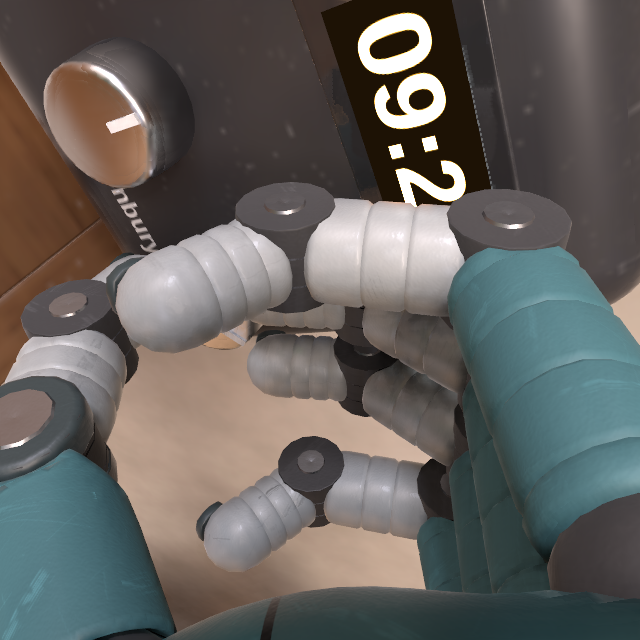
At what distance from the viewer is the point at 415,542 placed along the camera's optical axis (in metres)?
0.543

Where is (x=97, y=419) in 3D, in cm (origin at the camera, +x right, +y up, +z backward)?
(-4.4, -2.0, -10.8)

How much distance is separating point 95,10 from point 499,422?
111 millimetres

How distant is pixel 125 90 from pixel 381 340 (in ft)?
0.223

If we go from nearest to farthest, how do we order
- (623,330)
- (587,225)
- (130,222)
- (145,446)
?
(623,330) < (587,225) < (130,222) < (145,446)

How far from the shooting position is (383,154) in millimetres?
108

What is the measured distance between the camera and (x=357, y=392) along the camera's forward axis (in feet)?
0.419

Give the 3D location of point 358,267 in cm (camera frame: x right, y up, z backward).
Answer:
(0.6, 0.8, -8.2)

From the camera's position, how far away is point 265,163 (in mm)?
120

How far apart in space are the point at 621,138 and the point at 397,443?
1.246 feet

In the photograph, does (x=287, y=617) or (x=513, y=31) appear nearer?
(x=287, y=617)

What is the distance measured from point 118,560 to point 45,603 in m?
0.010

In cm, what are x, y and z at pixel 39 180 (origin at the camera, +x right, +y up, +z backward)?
(-8.2, 4.1, -16.0)

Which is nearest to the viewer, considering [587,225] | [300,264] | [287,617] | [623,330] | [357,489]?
[287,617]

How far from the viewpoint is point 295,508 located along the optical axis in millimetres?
126

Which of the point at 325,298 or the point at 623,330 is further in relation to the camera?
the point at 325,298

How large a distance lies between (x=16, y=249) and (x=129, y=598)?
11.3 cm

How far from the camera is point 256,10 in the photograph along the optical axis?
0.329 ft

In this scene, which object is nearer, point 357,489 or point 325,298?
point 325,298

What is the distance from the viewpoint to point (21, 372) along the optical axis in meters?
0.108

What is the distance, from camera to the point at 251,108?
0.113 m

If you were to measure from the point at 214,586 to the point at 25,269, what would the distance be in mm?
805

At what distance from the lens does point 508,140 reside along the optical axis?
99mm
